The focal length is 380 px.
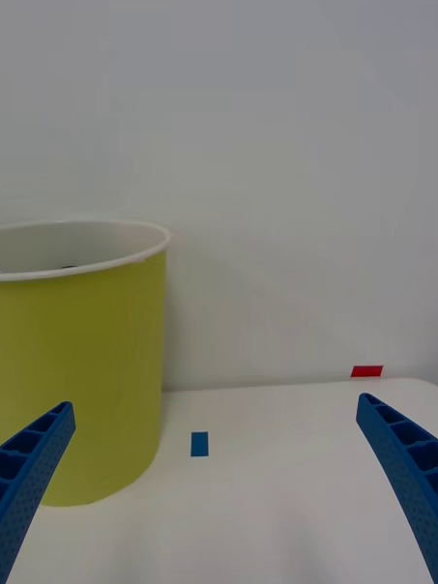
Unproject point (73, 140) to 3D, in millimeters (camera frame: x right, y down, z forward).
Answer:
(-150, -156, 390)

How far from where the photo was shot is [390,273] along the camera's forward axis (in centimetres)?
48.4

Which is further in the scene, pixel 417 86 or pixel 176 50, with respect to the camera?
pixel 417 86

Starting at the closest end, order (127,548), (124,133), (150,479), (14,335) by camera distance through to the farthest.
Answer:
1. (14,335)
2. (127,548)
3. (150,479)
4. (124,133)

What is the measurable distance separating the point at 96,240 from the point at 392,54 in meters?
0.365

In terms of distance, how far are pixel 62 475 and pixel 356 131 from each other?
1.472ft

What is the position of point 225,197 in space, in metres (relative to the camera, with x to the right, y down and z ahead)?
(0.007, -0.105, 0.425)

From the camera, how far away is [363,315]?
503mm

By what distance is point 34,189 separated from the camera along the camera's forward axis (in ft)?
1.324

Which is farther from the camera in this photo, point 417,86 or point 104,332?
point 417,86

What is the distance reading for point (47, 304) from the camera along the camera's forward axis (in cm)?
24.9

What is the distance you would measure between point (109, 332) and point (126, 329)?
0.048 ft

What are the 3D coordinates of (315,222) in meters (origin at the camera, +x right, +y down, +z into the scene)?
(0.114, -0.081, 0.448)

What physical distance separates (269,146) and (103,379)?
0.292 meters

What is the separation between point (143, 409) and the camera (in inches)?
13.62

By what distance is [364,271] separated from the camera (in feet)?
1.570

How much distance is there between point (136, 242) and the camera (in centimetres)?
39.8

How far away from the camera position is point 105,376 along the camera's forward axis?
0.297 metres

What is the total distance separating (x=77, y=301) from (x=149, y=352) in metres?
0.094

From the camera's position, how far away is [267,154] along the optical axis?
1.357 ft

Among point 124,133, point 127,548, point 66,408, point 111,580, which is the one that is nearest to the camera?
point 66,408

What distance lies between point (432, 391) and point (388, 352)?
0.074 metres

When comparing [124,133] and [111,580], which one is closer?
[111,580]
